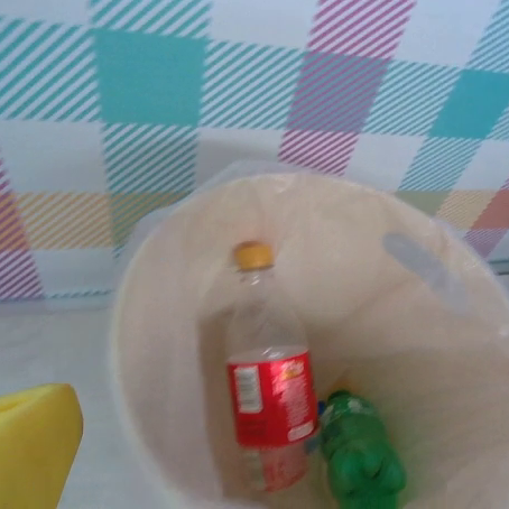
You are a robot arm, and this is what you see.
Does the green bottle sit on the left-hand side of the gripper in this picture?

nope

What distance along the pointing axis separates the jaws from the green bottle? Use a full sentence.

The approach depth from the fingertips to the green bottle is about 15.9 cm.

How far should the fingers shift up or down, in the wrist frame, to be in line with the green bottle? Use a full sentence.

In the wrist view, the vertical jog that puts the tool tip in line with the green bottle is 24.2 cm down.

